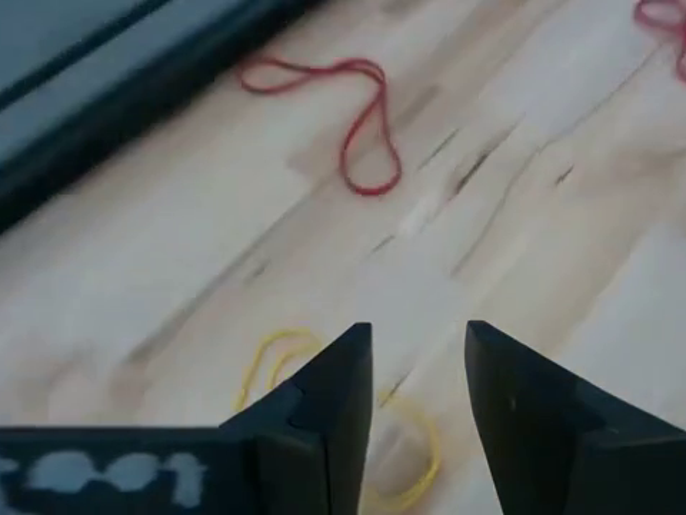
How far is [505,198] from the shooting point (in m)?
0.215

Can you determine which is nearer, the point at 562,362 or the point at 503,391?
the point at 503,391

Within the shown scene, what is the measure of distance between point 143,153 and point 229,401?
0.463ft

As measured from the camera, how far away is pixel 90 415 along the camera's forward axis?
7.62 inches

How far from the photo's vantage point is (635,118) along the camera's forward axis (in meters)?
0.228

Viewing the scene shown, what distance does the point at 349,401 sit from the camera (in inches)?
2.73

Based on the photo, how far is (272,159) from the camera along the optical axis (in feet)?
0.790

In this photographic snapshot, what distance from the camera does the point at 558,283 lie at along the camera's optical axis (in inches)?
7.62

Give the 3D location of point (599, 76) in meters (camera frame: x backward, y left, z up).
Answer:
(-0.242, -0.141, 0.099)

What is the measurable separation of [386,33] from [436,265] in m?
0.153

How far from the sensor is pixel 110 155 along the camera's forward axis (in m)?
0.253

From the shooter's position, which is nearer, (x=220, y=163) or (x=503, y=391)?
(x=503, y=391)

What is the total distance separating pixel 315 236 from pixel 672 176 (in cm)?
17.4

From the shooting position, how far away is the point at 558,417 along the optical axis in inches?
2.42

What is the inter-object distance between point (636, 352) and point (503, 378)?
0.134 metres

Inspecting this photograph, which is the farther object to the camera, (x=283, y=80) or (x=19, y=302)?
(x=283, y=80)

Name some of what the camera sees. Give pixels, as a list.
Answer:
- yellow band (273, 362)

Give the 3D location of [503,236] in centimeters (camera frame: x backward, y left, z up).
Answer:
(-20.7, -7.4, 1.0)
